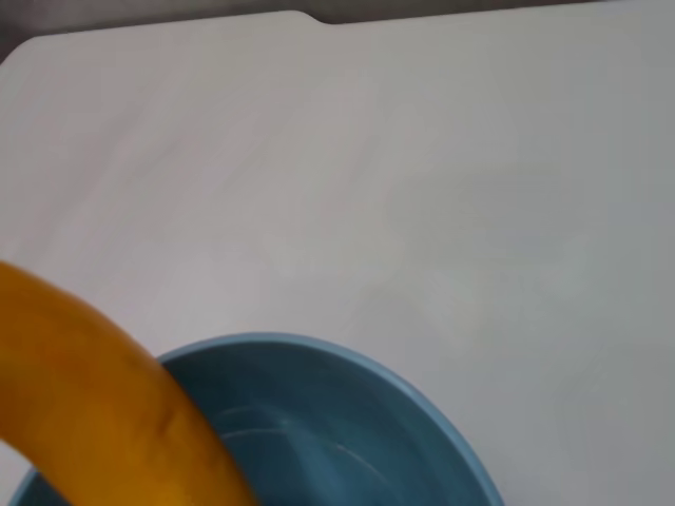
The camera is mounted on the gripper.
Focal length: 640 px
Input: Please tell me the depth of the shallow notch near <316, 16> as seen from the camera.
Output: 21.3 inches
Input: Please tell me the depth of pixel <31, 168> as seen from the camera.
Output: 20.6 inches
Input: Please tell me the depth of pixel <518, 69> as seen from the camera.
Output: 16.2 inches
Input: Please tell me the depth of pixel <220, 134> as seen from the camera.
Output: 18.5 inches
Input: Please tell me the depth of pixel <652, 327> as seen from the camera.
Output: 11.5 inches
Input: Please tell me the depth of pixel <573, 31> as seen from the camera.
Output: 16.3 inches
